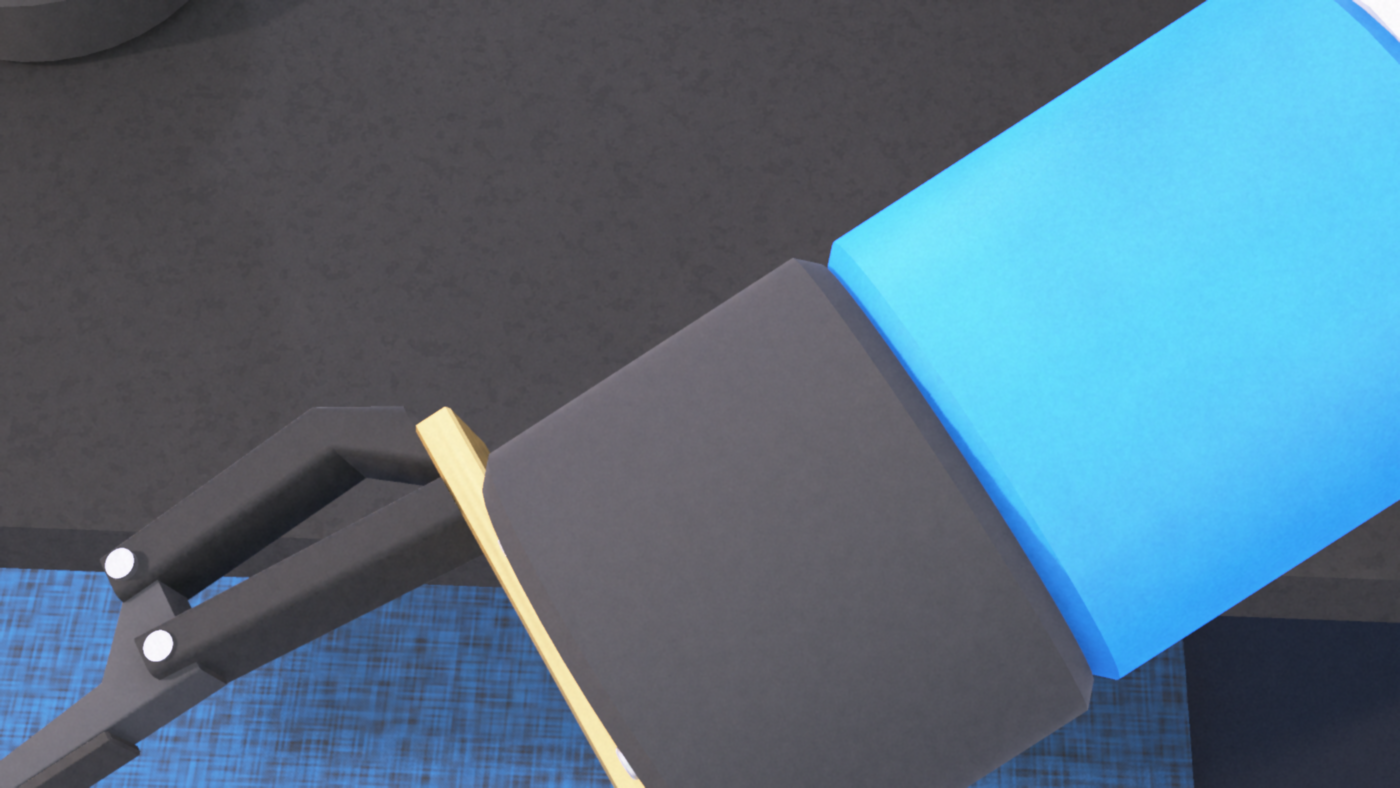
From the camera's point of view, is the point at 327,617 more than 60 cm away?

No.

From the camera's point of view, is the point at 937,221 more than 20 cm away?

Yes.

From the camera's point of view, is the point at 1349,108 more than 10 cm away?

Yes.

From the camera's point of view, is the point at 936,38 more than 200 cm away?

No.

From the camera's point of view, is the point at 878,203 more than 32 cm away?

Yes.

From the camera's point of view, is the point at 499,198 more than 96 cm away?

No.

